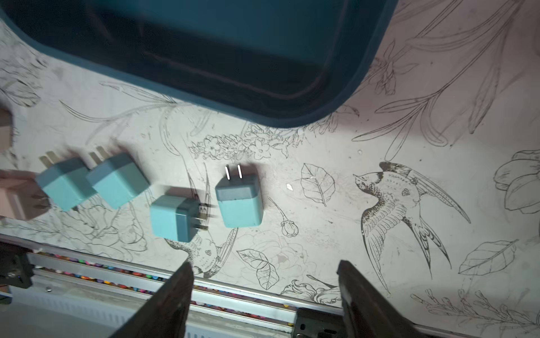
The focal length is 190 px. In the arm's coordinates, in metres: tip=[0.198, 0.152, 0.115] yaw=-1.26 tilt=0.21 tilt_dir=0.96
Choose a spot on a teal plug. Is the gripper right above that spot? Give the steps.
Teal plug: at (237, 190)
Spot straight below the gripper: (280, 183)
Gap right in the image ≈ -0.040 m
Gap up in the image ≈ 0.001 m
Image right, in the arm's axes = (cos(yaw), sin(yaw)) = (cos(-1.26), sin(-1.26)) = (0.306, -0.952)
Image up, in the arm's axes = (-sin(yaw), cos(yaw)) = (0.952, 0.306)
Move = gap right × image right + gap up × image up = -0.040 × (0.306, -0.952) + 0.001 × (0.952, 0.306) = (-0.011, 0.038) m
New position = tip + move = (0.198, 0.152) + (-0.011, 0.038) = (0.187, 0.190) m
Length of the move = √((-0.011)² + 0.038²) = 0.040 m
Lined up (within 0.02 m)? 0.040 ≥ 0.02, so no
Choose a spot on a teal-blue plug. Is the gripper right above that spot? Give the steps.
Teal-blue plug: at (62, 182)
Spot straight below the gripper: (280, 183)
Gap right in the image ≈ -0.236 m
Gap up in the image ≈ -0.001 m
Image right, in the arm's axes = (cos(yaw), sin(yaw)) = (cos(-1.26), sin(-1.26)) = (0.306, -0.952)
Image up, in the arm's axes = (-sin(yaw), cos(yaw)) = (0.952, 0.306)
Move = gap right × image right + gap up × image up = -0.236 × (0.306, -0.952) + (-0.001) × (0.952, 0.306) = (-0.073, 0.224) m
New position = tip + move = (0.198, 0.152) + (-0.073, 0.224) = (0.125, 0.376) m
Length of the move = √((-0.073)² + 0.224²) = 0.236 m
Lined up (within 0.02 m)? 0.236 ≥ 0.02, so no
